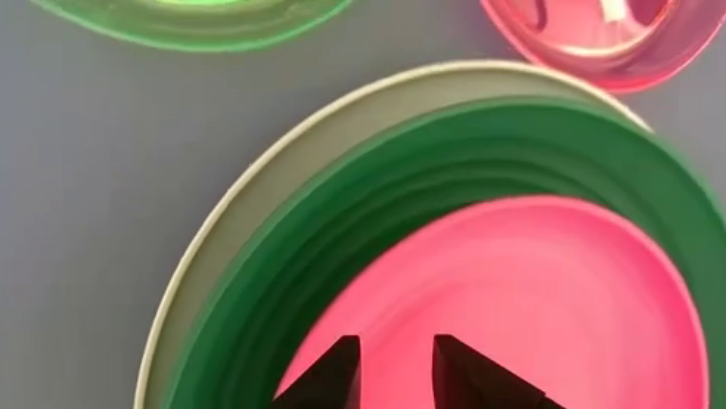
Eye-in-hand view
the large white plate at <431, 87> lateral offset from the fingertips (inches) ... right: 0.7
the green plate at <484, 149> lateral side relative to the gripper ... right
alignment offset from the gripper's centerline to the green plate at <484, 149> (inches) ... right: 1.4, up: 1.5
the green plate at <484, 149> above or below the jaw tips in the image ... above
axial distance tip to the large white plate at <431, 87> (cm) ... 7.3
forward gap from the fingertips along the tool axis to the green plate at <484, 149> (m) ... 0.066
